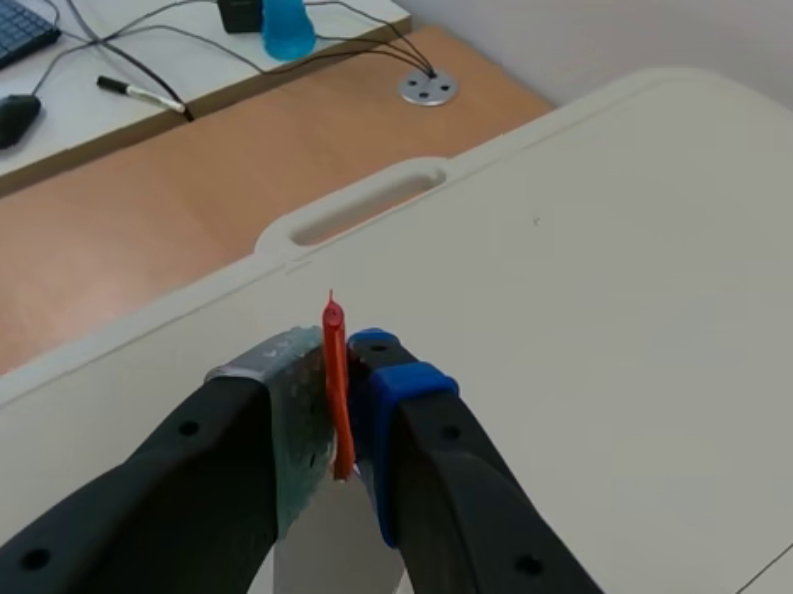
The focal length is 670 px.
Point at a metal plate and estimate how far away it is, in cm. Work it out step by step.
Location: (421, 89)
Edge pixels: (399, 88), (457, 88)
Size in the image = 457 - 399 = 58 px
Actual size ≈ 7.1 cm
Depth = focal length · actual size / size in the image = 670 · 7.1 / 58 = 82.0 cm
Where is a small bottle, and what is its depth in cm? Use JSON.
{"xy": [279, 12], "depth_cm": 82.6}
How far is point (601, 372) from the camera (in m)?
0.320
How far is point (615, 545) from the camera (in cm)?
27.1
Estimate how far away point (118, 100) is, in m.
0.802
